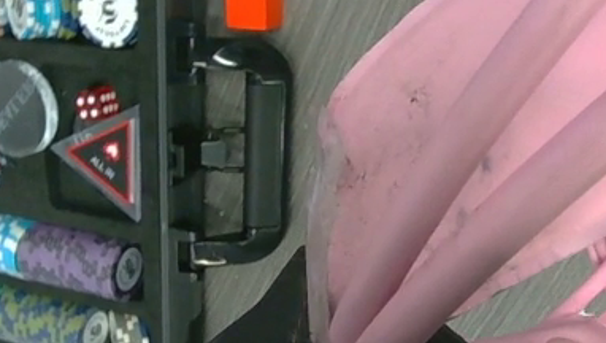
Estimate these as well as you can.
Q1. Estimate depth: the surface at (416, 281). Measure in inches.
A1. Looks like 3.5 in.

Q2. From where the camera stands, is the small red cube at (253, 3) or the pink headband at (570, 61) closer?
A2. Looks like the pink headband.

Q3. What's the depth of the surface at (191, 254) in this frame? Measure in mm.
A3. About 418 mm.

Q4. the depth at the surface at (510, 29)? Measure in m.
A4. 0.086 m from the camera.

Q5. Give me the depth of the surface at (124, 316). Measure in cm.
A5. 44.6 cm or so.

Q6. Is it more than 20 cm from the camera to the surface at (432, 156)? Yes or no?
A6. No.

